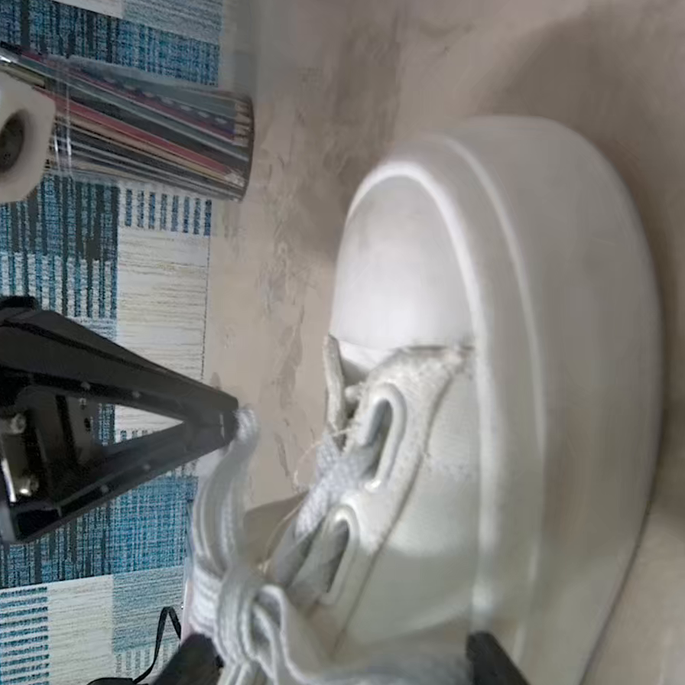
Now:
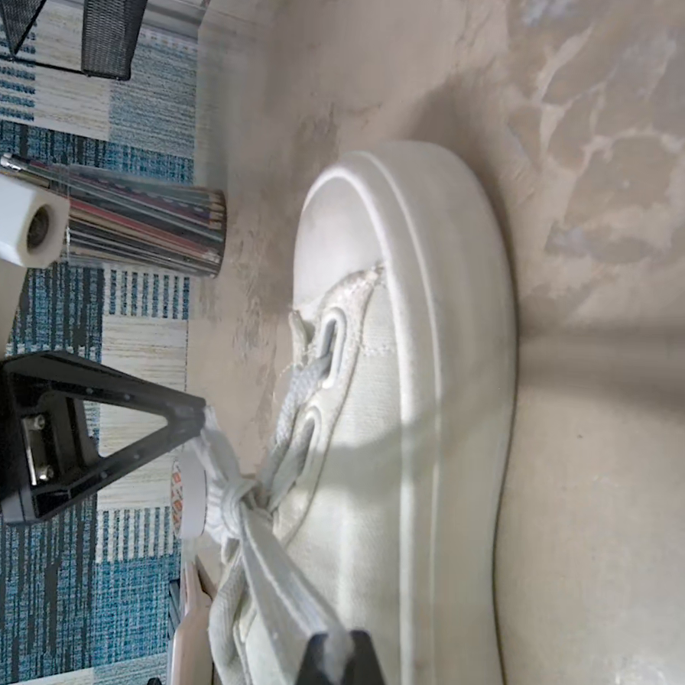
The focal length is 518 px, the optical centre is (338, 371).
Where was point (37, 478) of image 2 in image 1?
[17, 493]
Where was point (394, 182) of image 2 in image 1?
[504, 206]
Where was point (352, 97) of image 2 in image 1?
[427, 7]
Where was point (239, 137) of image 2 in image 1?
[273, 32]
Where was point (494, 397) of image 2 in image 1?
[614, 540]
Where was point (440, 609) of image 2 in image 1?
out of view
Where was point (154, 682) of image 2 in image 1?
[168, 610]
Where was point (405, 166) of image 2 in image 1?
[523, 175]
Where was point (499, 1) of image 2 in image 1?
out of view
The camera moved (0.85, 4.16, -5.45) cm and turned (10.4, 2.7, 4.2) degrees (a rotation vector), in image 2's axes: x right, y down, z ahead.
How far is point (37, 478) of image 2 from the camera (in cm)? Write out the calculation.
In image 1: (17, 493)
Lens distortion: small, but non-square pixels can throw off triangulation
Depth ≈ 22.1 cm
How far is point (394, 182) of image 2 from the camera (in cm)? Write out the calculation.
In image 1: (504, 206)
Lens distortion: small, but non-square pixels can throw off triangulation
Depth ≈ 16.0 cm
